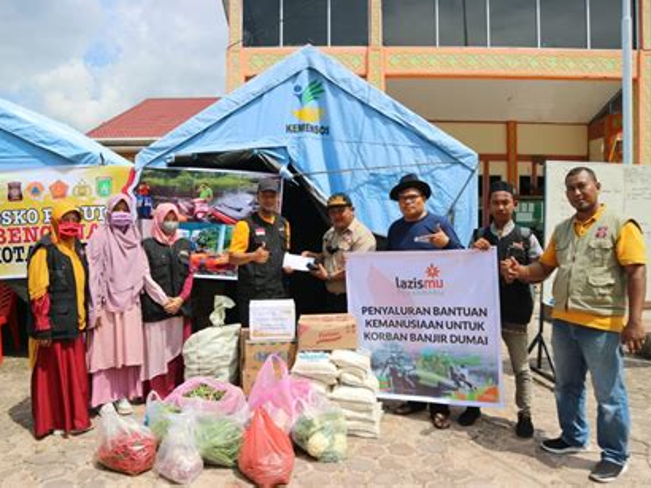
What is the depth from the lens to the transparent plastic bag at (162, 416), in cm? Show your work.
Edge pixels: (178, 407), (156, 438)
Real span parallel to the image plane ≈ 23.9 cm
Span in pixels = √((178 − 156)² + (438 − 407)²) = 38 px
Focal length ≈ 510 px
Depth = focal length × real span / span in pixels = 510 × 23.9 / 38 = 320.8 cm
